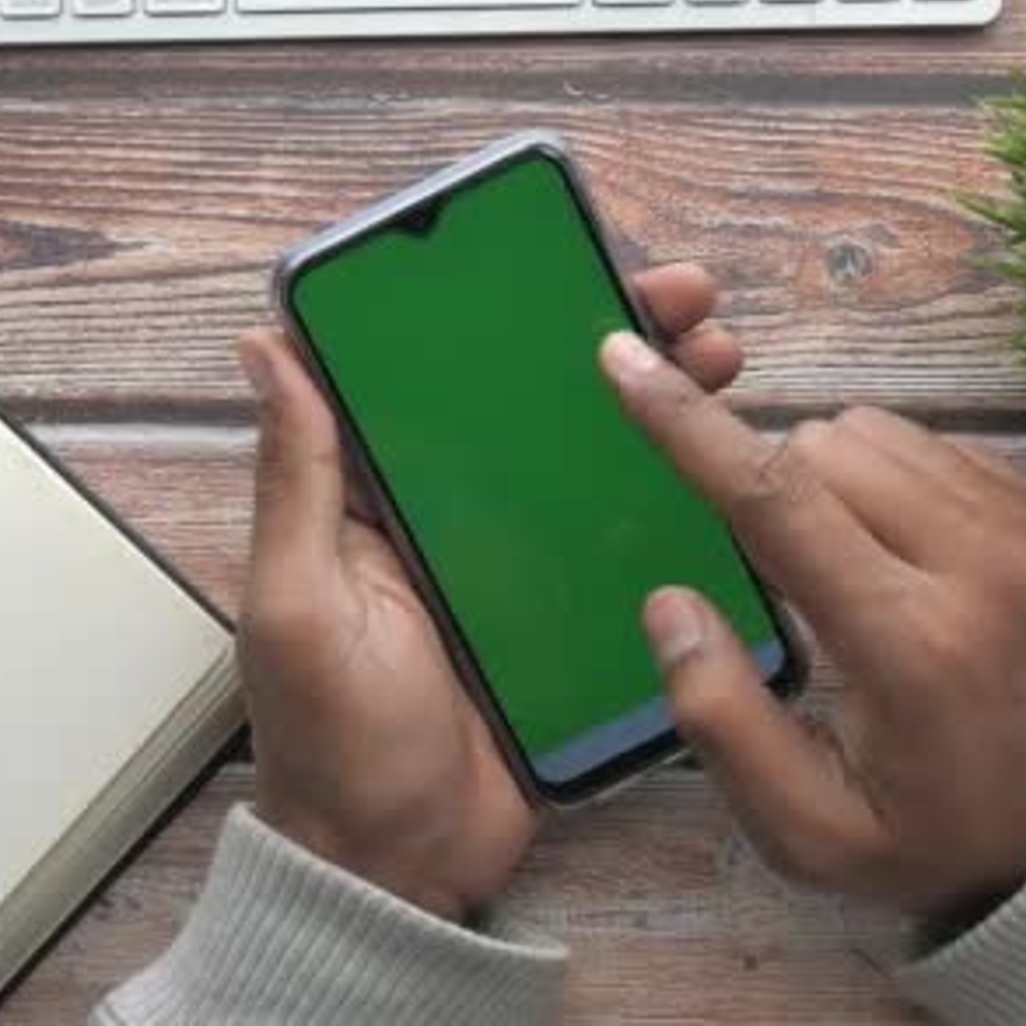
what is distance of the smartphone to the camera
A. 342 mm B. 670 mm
B
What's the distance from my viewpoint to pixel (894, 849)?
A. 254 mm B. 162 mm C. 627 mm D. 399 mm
C
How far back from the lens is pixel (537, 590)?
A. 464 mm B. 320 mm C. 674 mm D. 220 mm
C
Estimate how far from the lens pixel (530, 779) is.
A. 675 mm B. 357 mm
A
